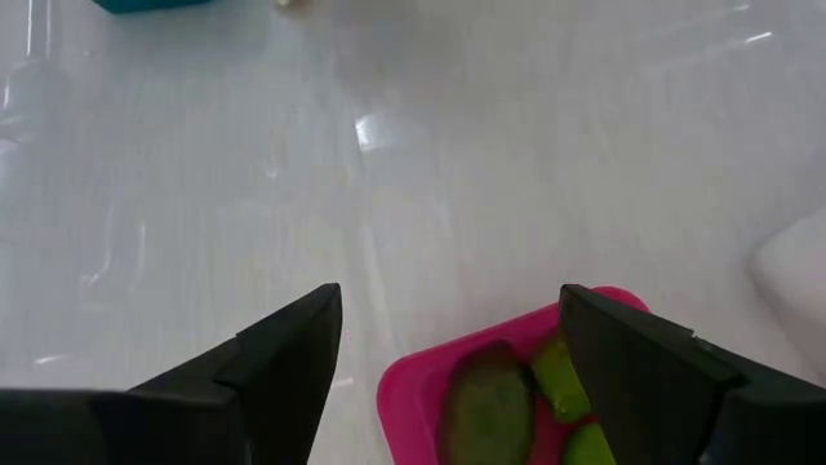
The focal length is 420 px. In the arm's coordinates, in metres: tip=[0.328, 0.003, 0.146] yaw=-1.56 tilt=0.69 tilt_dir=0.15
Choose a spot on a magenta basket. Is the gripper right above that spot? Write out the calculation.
Magenta basket: at (414, 380)
Going straight down, the gripper lands at: (462, 339)
Offset right in the picture ≈ -0.022 m
Offset up in the picture ≈ -0.017 m
Picture right, in the arm's axes = (cos(yaw), sin(yaw)) = (cos(-1.56), sin(-1.56)) = (0.011, -1.000)
Picture up, in the arm's axes = (-sin(yaw), cos(yaw)) = (1.000, 0.011)
Move = offset right · picture right + offset up · picture up = -0.022 · (0.011, -1.000) + (-0.017) · (1.000, 0.011) = (-0.017, 0.022) m
Goal = tip + move = (0.328, 0.003) + (-0.017, 0.022) = (0.311, 0.025) m
Distance to move = √((-0.017)² + 0.022²) = 0.028 m
Lined up (within 0.02 m)? 0.028 ≥ 0.02, so no
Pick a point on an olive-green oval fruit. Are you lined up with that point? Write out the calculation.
Olive-green oval fruit: at (485, 421)
Going straight down, the gripper lands at: (462, 339)
Offset right in the picture ≈ 0.009 m
Offset up in the picture ≈ -0.035 m
Picture right, in the arm's axes = (cos(yaw), sin(yaw)) = (cos(-1.56), sin(-1.56)) = (0.011, -1.000)
Picture up, in the arm's axes = (-sin(yaw), cos(yaw)) = (1.000, 0.011)
Move = offset right · picture right + offset up · picture up = 0.009 · (0.011, -1.000) + (-0.035) · (1.000, 0.011) = (-0.035, -0.009) m
Goal = tip + move = (0.328, 0.003) + (-0.035, -0.009) = (0.293, -0.006) m
Distance to move = √((-0.035)² + (-0.009)²) = 0.036 m
Lined up (within 0.02 m)? 0.036 ≥ 0.02, so no
